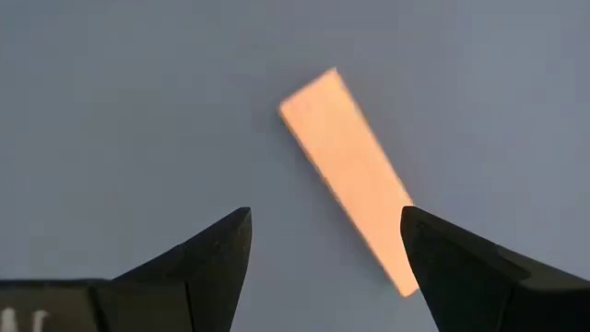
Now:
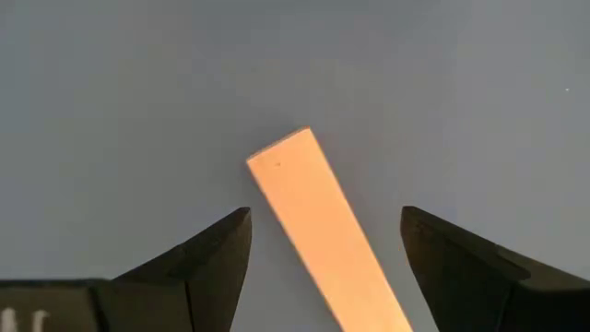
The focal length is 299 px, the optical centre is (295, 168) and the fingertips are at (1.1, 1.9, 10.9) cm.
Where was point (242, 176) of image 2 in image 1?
[276, 123]
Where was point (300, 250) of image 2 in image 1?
[341, 198]
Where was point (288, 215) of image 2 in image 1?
[323, 162]
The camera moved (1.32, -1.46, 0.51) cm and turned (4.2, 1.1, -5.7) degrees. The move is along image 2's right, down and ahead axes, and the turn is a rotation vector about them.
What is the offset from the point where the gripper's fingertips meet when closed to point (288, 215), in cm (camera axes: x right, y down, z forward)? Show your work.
Same point in image 1: (323, 162)
Lens distortion: small
Corrected for the turn = (323, 162) rotated by (-4.2, -1.1, 5.7) degrees = (317, 186)
Shift in x = 317 - 288 = 29 px
Pixels from centre = 317 - 295 = 22 px
Depth = (focal length × move right - pixels from centre × move ahead) / shift = (299 × 1.32 - 22 × 0.51) / 29 = (394.68 - 11.22) / 29 = 383.46 / 29 = 13.2 cm
Right of the camera = (x - centre x) × depth / focal length = (288 - 295) × 13.2 / 299 = -0.3 cm
Down from the camera = (y - centre y) × depth / focal length = (215 - 168) × 13.2 / 299 = 2.1 cm
From the fingertips = (right, down, depth) - fingertips = (-0.3, 2.1, 13.2) - (1.1, 1.9, 10.9) = (-1.4, 0.2, 2.3) cm
Between the fingers? no
